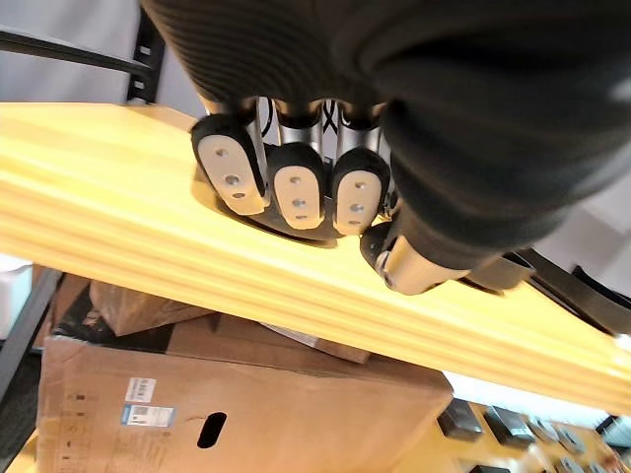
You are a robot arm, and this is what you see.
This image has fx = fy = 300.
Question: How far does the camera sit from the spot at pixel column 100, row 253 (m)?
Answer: Its depth is about 0.167 metres.

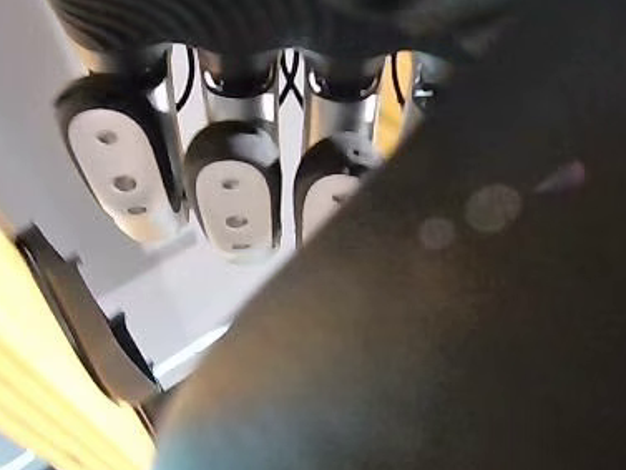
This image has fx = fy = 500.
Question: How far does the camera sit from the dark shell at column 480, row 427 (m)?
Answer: Its depth is about 0.048 metres.

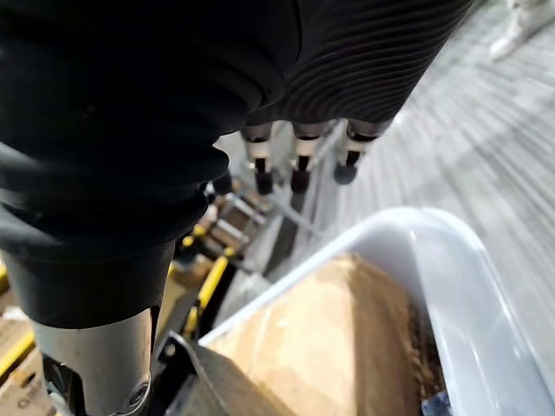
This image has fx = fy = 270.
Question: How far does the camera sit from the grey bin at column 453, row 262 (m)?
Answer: Its depth is about 0.111 metres.

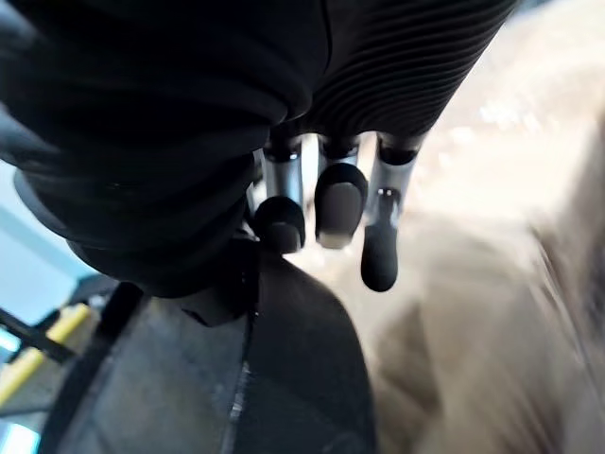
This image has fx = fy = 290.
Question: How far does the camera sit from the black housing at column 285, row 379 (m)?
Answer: Its depth is about 0.057 metres.

